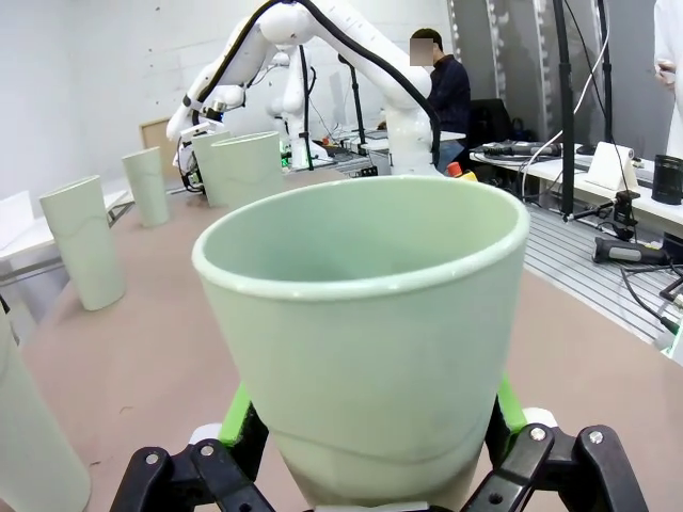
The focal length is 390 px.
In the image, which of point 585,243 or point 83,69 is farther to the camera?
point 83,69

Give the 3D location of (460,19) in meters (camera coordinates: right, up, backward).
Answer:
(1.232, 2.576, -3.405)

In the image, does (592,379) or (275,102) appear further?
(275,102)

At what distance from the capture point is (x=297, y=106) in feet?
6.818

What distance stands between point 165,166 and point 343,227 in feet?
7.836

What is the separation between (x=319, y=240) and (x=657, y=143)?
2.805 metres

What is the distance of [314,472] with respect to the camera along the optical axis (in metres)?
0.088

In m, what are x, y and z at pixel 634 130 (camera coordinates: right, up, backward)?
(2.001, 0.912, -2.019)

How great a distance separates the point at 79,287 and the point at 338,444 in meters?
0.479

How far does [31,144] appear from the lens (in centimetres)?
181.0

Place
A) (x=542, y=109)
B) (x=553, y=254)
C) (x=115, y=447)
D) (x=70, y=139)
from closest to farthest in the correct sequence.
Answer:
(x=115, y=447) < (x=553, y=254) < (x=70, y=139) < (x=542, y=109)

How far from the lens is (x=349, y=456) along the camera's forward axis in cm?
8.0

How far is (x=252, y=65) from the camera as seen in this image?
870 millimetres

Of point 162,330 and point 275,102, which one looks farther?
point 275,102

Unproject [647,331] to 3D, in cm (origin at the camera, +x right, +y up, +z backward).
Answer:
(45.8, -10.3, -45.1)

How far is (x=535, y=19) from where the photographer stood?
261.0 cm

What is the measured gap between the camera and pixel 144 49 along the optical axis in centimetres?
292.2

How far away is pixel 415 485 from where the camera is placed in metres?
0.086

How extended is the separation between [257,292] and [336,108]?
3474mm

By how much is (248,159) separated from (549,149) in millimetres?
1051

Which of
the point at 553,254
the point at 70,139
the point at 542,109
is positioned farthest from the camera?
the point at 542,109

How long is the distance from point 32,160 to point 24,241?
1363 millimetres

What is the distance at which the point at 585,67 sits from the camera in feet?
7.633
